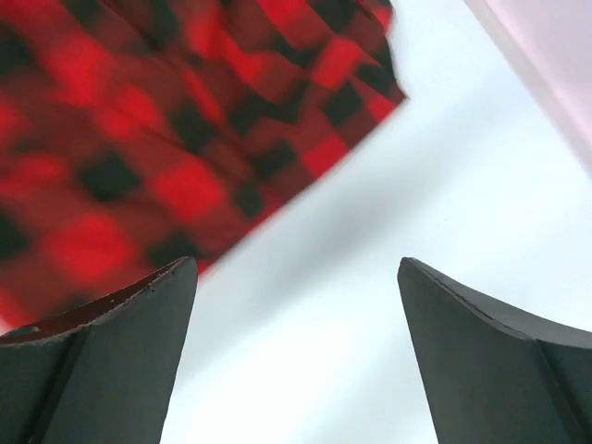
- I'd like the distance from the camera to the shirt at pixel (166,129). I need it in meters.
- 0.297 m
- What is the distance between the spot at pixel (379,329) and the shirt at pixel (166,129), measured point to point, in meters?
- 0.255 m
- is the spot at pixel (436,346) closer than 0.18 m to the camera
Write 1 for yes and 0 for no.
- 1
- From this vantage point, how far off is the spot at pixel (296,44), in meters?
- 0.324 m
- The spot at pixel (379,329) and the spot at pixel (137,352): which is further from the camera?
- The spot at pixel (379,329)
